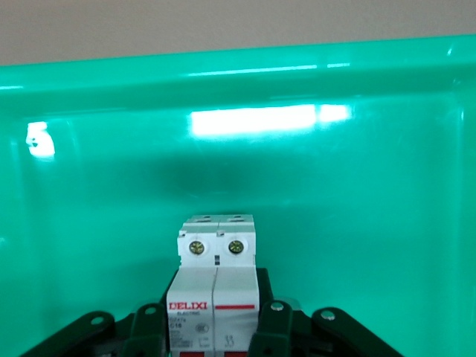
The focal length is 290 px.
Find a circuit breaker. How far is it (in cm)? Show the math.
Pixel: (213, 291)
Opposite edges: (170, 285), (257, 285)
Size in the image = 257 − 170 = 87 px
Real size ≈ 3.5 cm
Depth = focal length × real size ÷ size in the image = 290 × 3.5 ÷ 87 = 11.7 cm
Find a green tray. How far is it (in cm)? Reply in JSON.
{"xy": [343, 143], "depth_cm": 18.1}
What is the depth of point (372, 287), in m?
0.193
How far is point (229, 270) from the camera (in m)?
0.127
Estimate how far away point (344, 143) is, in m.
0.181
